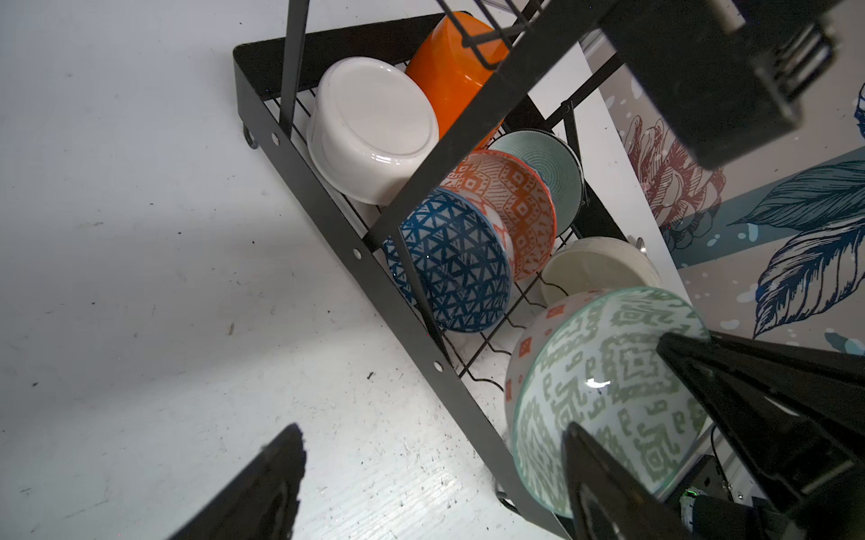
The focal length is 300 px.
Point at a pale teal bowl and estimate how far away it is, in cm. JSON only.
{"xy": [536, 147], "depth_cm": 29.1}
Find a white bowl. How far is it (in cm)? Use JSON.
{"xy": [599, 263], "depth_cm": 29.5}
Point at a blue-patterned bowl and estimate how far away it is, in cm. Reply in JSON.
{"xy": [466, 304], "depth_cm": 25.4}
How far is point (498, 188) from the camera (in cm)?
30.5
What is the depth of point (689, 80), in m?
0.07
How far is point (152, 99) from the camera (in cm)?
23.8
